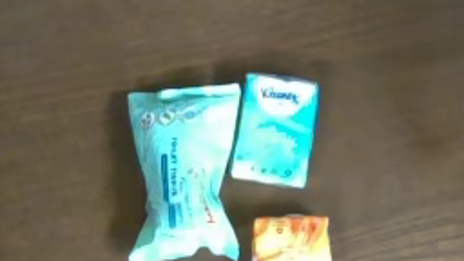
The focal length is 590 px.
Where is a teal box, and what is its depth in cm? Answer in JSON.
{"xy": [278, 115], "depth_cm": 41.2}
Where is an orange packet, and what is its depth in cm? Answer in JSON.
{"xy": [290, 238], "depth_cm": 40.7}
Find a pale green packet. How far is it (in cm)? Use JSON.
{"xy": [182, 118], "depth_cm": 39.5}
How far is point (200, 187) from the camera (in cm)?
39.4
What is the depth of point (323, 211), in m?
0.44
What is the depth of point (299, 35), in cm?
44.8
